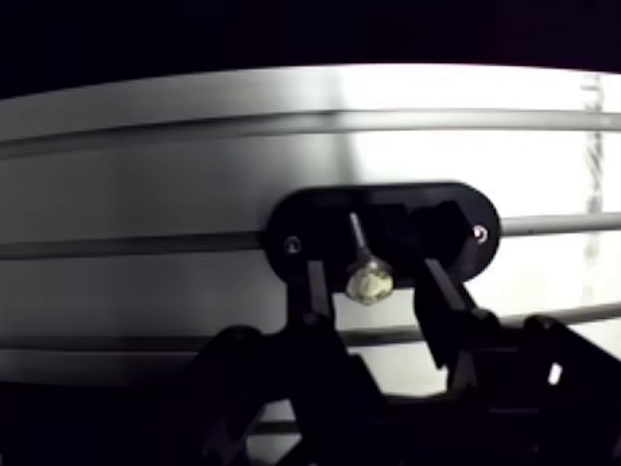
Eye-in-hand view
Query: Please tell me the depth of the small black oval holder at pixel (464, 218) as seen from the camera. In mm, please.
Result: 214 millimetres
Query: What's the depth of point (45, 267) in this frame (mm)?
Result: 226 millimetres
Query: Work out how far point (508, 105) is from point (45, 267). In mm, please.
Result: 230 millimetres
Query: depth check: point (262, 434) vs point (508, 105), which is farther
Result: point (262, 434)
Query: How far does point (113, 331) sit from the small black oval holder at pixel (464, 218) (mm)?
Result: 170 millimetres
Query: Give me the range from the camera to point (112, 81). In mm, please.
Result: 206 millimetres
Query: Give the depth of point (297, 109) relative to the camera. In mm, please.
Result: 213 millimetres
